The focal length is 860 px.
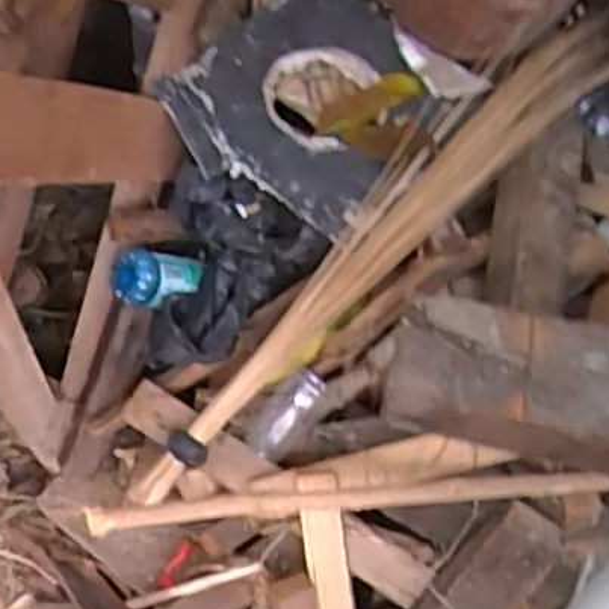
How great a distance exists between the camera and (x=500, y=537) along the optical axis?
78.8 centimetres

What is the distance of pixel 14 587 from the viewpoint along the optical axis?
1045 mm

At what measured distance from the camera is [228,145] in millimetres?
930

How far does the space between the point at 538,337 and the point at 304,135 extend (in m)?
0.422

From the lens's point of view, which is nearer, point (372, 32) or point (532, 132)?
point (532, 132)

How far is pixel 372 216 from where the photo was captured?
902mm

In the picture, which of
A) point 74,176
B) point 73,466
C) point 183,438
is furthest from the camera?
point 73,466

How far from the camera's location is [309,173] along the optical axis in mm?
929

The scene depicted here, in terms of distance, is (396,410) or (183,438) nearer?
(396,410)

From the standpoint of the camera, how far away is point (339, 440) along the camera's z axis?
880 mm

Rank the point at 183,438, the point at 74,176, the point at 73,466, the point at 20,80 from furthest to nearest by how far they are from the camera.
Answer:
the point at 73,466 → the point at 183,438 → the point at 74,176 → the point at 20,80

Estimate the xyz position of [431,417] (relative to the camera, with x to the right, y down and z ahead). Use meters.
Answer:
(0.091, 0.082, 0.623)

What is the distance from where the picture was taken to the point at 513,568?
2.580 feet

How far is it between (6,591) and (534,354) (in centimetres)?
75.0

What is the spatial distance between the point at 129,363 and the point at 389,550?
352mm

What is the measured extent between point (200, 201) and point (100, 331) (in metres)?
0.185

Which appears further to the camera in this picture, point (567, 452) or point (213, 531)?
point (213, 531)

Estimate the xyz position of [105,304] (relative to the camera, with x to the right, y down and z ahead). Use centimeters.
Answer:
(-22.0, 0.0, 95.1)

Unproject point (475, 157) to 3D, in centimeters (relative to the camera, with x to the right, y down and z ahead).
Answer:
(17.7, -15.2, 91.2)

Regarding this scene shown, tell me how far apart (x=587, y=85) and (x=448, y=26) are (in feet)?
0.543

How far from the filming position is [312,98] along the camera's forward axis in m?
1.054

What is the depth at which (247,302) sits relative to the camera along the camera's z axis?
956 mm

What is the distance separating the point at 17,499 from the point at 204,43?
61.6 cm
